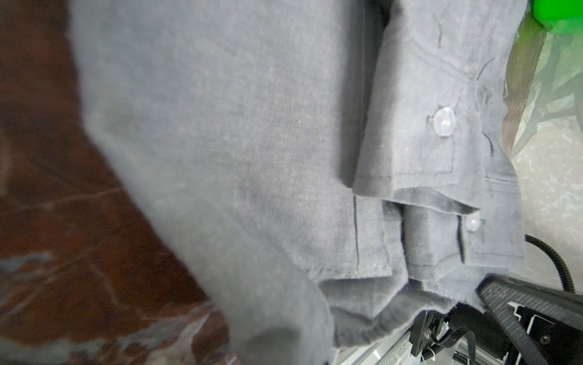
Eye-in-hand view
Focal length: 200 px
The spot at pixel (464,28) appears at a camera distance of 9.2 centimeters.
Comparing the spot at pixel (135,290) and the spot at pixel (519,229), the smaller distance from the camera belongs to the spot at pixel (135,290).
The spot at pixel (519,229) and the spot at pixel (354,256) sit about 14.1 centimeters from each other.
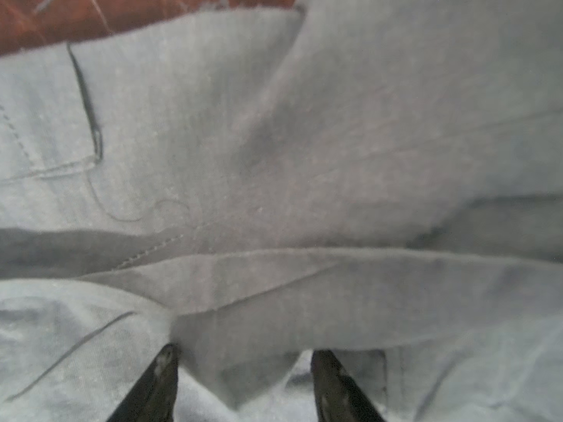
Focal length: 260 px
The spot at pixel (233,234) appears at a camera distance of 9.3 centimeters.
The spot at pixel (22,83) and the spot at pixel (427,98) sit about 13.0 centimeters from each other.
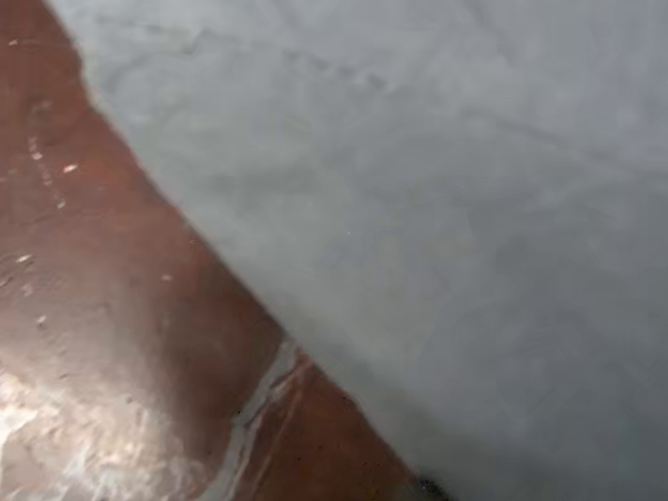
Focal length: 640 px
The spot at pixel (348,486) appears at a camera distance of 14.7 centimeters.
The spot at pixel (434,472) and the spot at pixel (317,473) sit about 2.3 centimeters from each other.
